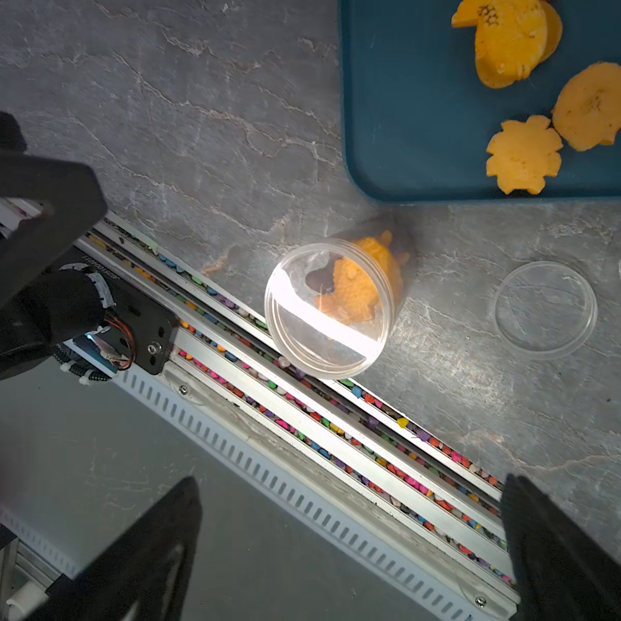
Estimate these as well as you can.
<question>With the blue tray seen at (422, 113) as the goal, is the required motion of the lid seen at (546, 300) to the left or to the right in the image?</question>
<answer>Left.</answer>
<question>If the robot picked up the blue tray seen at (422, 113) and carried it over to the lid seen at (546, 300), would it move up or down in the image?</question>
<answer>Down.</answer>
